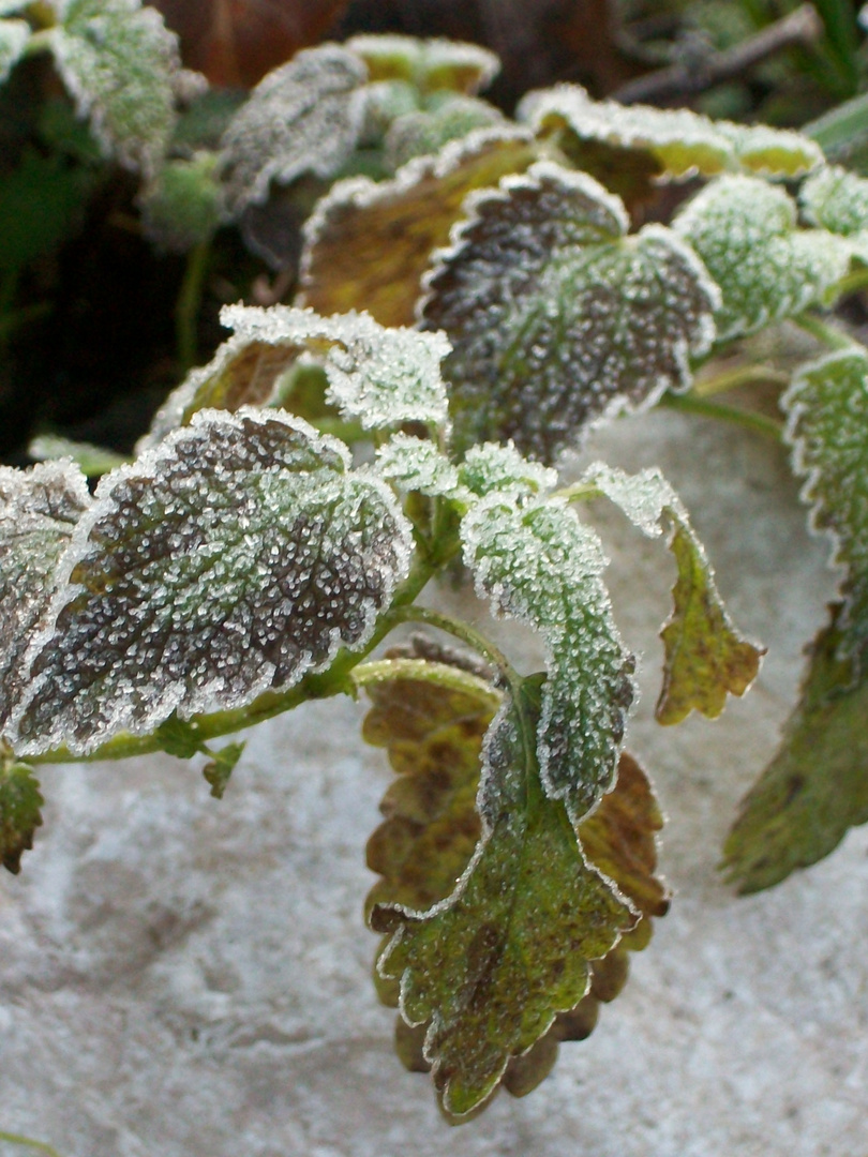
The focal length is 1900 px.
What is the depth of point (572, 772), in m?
0.160
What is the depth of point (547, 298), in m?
0.199
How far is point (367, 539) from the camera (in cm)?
15.9
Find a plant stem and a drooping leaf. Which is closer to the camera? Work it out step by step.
Plant stem: pixel (723, 414), depth ≈ 22.7 cm
Drooping leaf: pixel (504, 927), depth ≈ 16.4 cm
Depths: 16.4 < 22.7
Closer: drooping leaf
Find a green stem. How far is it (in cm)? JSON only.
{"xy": [190, 304], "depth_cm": 26.9}
